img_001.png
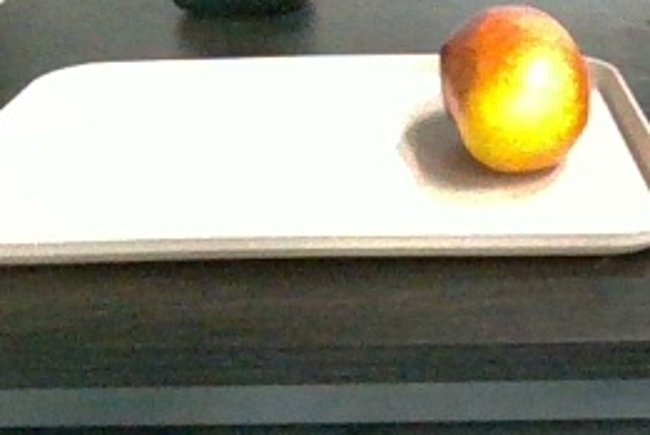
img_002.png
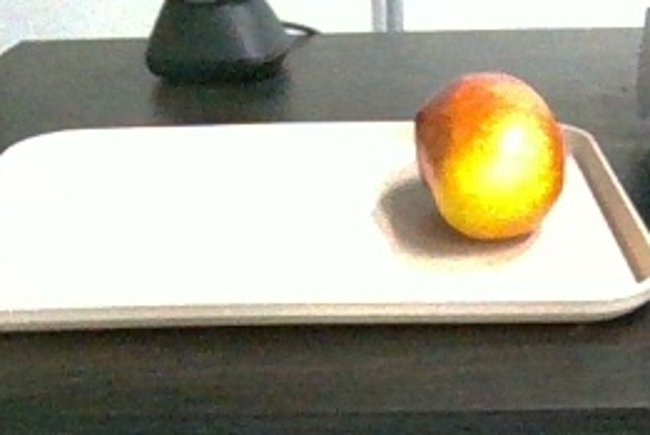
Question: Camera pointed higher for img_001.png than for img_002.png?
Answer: No.

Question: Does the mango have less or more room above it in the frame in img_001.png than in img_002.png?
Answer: Less.

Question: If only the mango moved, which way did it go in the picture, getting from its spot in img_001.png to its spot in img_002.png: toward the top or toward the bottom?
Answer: Toward the bottom.

